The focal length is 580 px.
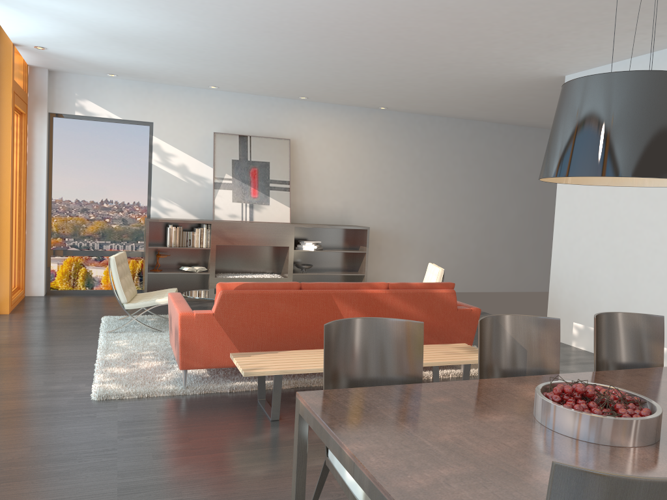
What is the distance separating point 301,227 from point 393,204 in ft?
5.82

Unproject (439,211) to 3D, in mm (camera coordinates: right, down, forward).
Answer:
(1915, -595, 10386)

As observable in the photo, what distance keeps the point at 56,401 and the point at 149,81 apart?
5.66 metres

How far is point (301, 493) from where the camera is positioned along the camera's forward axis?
2.32m

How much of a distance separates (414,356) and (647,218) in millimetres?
4250

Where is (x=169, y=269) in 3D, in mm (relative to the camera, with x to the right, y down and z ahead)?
(-2422, 367, 8506)

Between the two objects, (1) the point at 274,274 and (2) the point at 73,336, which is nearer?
(2) the point at 73,336

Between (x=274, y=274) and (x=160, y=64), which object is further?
(x=274, y=274)

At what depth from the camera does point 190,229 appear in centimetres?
873

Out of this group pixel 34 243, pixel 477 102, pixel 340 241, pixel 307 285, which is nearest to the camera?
pixel 307 285

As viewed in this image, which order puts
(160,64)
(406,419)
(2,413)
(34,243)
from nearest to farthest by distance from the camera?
(406,419) < (2,413) < (160,64) < (34,243)

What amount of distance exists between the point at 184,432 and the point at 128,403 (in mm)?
692

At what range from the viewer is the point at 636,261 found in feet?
19.2

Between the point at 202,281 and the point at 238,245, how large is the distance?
918 millimetres

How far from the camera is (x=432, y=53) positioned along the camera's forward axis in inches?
242

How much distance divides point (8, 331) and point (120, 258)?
4.37 feet

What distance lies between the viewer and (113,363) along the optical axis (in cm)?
489

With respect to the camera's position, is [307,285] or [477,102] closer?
[307,285]

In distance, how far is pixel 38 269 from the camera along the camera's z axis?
26.5 feet

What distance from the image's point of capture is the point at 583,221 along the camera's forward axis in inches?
257

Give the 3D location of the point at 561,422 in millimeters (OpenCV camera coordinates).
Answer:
(794, 617, 2009)

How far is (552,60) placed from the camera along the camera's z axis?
20.4ft

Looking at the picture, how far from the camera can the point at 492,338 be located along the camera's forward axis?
2.84m
